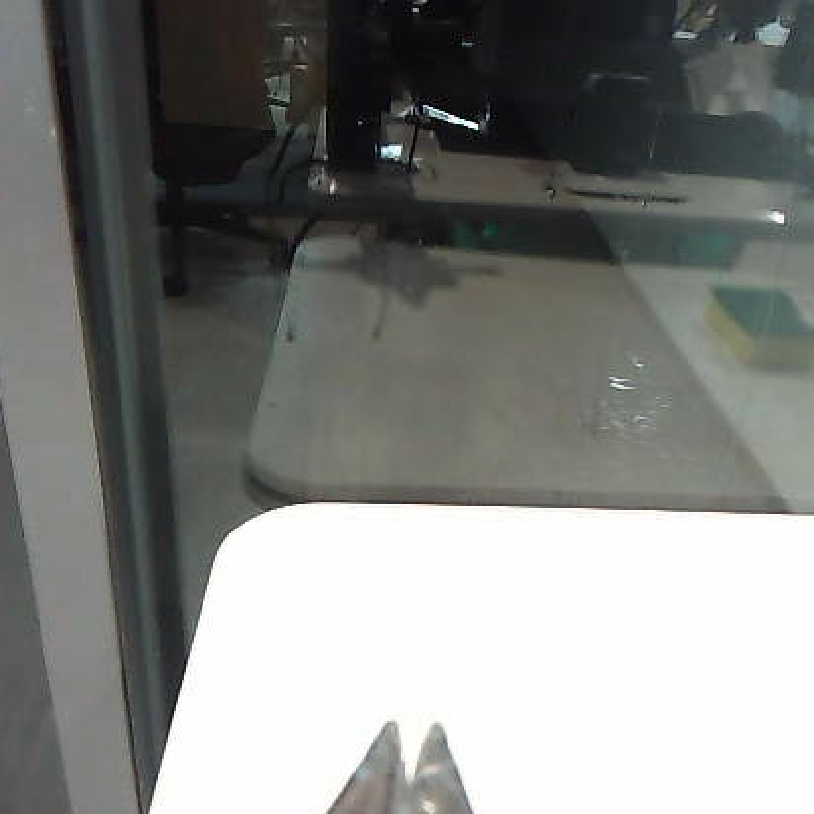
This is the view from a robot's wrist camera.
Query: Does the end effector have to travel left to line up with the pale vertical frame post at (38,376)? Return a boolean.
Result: True
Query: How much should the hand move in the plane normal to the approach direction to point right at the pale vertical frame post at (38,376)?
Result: Left 7.2 in / down 3.6 in.
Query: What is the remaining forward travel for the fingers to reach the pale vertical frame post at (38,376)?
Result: 10.3 in.
